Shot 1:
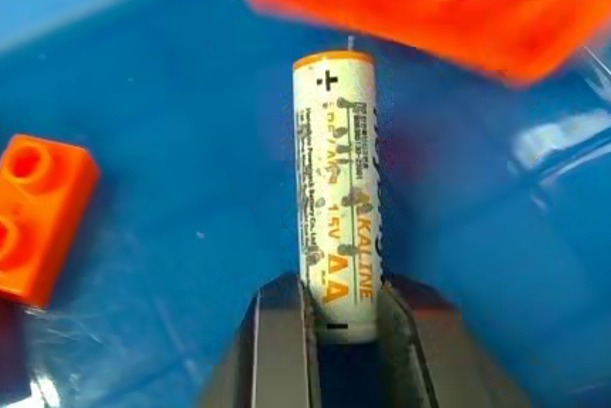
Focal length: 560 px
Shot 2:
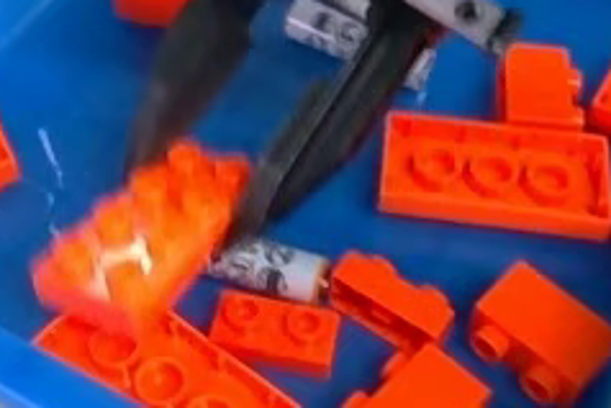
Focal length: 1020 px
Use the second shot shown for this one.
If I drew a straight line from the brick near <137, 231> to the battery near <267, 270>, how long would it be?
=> About 0.035 m
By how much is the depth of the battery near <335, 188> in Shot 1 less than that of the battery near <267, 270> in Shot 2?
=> 0.152 m
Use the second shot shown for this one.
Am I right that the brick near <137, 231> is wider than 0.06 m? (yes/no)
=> No
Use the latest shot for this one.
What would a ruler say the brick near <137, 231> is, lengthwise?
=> About 0.054 m
